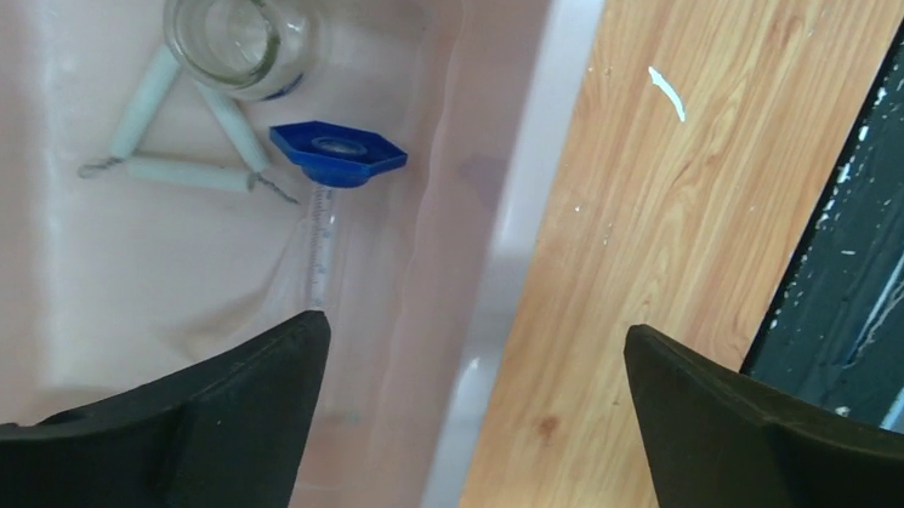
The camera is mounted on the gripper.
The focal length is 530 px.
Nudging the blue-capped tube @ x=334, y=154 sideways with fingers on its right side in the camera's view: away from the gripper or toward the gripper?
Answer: away from the gripper
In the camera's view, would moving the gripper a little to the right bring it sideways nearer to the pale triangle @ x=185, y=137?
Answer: no
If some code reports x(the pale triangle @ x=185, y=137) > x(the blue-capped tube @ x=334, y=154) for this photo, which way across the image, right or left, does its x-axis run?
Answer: left
